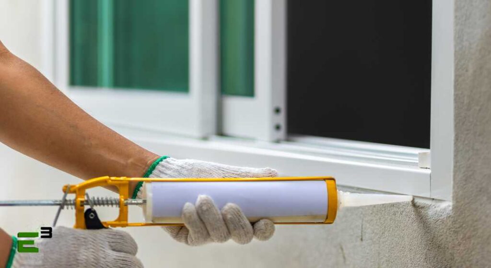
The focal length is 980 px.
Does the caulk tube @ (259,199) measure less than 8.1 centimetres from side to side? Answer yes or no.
Yes
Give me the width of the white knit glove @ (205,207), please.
About 10.7 centimetres
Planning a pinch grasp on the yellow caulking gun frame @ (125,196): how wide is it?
About 5.3 centimetres
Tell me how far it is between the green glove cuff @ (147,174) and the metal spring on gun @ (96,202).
About 14.6 centimetres
